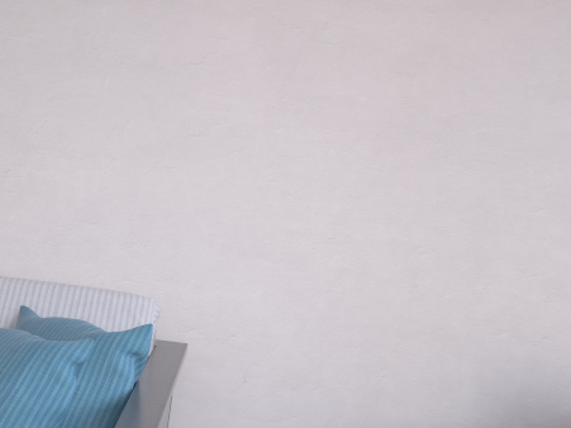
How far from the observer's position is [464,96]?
274 centimetres

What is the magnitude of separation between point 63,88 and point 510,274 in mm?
1174

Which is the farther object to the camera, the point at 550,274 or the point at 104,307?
the point at 550,274

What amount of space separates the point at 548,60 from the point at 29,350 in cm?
142

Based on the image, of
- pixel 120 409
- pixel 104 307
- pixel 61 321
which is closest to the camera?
pixel 120 409

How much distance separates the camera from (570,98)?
2.74 metres

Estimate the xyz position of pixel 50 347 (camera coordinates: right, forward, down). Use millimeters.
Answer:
(-454, 2180, 257)

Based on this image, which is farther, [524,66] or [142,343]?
[524,66]

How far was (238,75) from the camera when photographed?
272 cm

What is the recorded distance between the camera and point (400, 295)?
2.73 m

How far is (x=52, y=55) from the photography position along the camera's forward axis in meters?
2.71

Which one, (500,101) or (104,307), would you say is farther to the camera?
(500,101)

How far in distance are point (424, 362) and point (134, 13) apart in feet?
3.61

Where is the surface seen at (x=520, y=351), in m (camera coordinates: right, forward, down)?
(0.57, 2.74, 0.33)

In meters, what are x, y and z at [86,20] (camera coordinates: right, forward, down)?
(-0.48, 2.71, -0.47)

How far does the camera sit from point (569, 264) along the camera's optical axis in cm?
274

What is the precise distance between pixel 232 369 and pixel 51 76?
831 mm

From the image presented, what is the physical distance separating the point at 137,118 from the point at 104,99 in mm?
92

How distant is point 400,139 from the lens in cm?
273

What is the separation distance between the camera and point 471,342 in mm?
2737

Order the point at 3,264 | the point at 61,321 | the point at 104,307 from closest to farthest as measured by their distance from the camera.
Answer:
the point at 61,321 < the point at 104,307 < the point at 3,264

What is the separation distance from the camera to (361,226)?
8.96ft

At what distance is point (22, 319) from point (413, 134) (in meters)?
1.02
